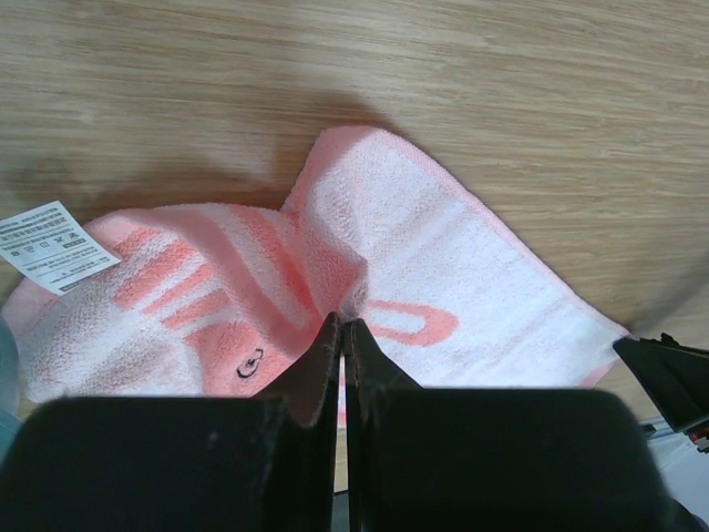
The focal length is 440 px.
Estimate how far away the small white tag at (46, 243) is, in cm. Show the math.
Actual size ≈ 3.5 cm
Edges: (16, 215), (83, 278)
Size in pixels = √((83 - 16)² + (278 - 215)²) = 92 px
Depth = focal length · actual size / size in pixels = 440 · 3.5 / 92 = 16.7 cm
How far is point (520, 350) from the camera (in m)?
0.342
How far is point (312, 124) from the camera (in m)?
0.177
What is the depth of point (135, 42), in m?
0.141
